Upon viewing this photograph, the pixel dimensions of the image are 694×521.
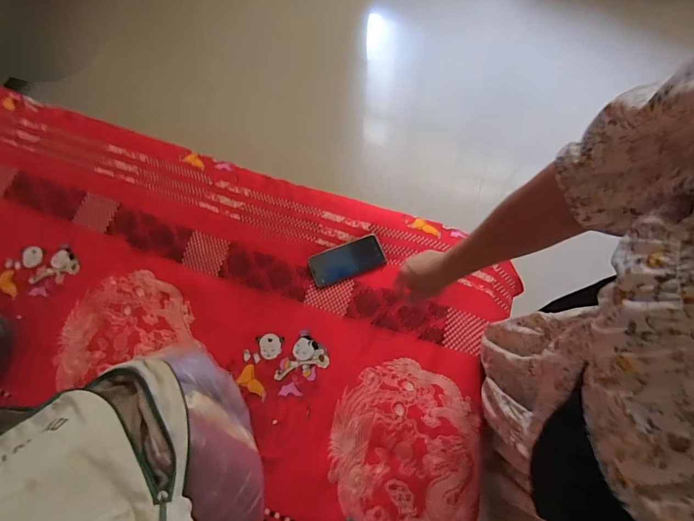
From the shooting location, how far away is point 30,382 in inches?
28.83

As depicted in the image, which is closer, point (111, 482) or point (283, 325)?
point (111, 482)

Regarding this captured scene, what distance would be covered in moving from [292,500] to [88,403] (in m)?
0.37

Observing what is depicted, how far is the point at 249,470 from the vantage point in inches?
21.61

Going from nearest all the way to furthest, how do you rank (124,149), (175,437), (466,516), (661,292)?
(661,292), (175,437), (466,516), (124,149)

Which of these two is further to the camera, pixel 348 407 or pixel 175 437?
pixel 348 407

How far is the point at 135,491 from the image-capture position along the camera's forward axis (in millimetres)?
421

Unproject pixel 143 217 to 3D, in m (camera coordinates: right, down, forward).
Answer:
(-0.477, -0.099, 0.889)

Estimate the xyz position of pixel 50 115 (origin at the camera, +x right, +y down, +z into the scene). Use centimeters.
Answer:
(-81.9, -40.0, 105.1)

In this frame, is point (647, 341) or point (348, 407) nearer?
point (647, 341)

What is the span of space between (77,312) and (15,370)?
0.15 metres

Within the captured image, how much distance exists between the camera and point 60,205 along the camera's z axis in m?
0.92

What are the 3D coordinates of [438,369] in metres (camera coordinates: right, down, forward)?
(0.171, 0.202, 0.709)

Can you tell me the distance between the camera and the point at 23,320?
791 millimetres

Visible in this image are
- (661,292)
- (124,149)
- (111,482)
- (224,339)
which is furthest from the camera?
(124,149)

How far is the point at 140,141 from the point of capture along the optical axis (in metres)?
1.01

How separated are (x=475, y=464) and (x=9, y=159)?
1.31m

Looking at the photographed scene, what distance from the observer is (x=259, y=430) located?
0.70 meters

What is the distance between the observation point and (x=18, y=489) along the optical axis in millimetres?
393

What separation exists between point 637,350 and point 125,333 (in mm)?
838

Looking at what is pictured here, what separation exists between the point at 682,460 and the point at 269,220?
2.628 ft

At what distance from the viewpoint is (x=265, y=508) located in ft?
2.11

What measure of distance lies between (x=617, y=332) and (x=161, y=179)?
0.96 metres
